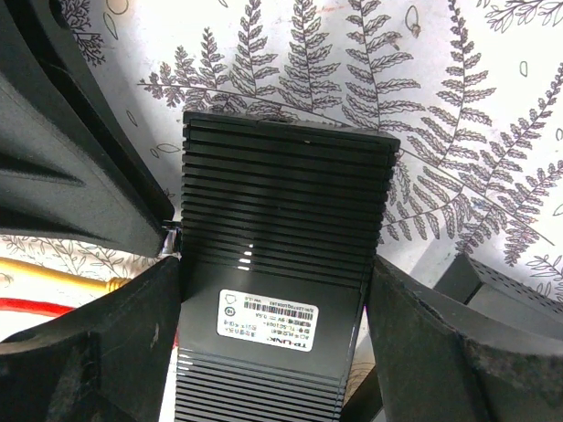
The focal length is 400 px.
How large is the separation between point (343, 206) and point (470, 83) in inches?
2.41

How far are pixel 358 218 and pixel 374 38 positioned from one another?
0.061 metres

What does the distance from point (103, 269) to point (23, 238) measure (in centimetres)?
4.0

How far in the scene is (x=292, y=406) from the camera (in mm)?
151

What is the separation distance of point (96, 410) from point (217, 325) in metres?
0.069

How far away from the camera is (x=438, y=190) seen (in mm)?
146

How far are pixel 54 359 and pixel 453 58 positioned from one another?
139 mm

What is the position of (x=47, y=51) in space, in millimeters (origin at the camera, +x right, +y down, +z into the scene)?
(-69, -47, 114)

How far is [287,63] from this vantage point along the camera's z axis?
0.139 meters

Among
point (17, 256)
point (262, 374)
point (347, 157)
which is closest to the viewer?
point (347, 157)

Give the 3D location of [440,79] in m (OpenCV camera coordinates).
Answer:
(0.054, -0.045, 0.134)

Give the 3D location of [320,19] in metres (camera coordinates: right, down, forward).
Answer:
(0.013, -0.064, 0.133)

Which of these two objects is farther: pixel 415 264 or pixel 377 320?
pixel 415 264

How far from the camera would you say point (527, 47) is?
128 mm

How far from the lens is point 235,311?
142 mm

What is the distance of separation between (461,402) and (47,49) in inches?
5.40

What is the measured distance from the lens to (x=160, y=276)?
0.396ft

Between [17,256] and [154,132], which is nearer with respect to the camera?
[154,132]

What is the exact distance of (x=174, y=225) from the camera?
14.8 cm

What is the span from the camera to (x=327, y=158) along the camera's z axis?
12.1cm

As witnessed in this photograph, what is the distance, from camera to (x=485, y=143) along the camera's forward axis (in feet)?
0.455

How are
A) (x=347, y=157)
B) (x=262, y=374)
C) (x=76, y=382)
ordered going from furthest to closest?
1. (x=262, y=374)
2. (x=347, y=157)
3. (x=76, y=382)

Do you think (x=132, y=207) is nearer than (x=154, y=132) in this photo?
Yes
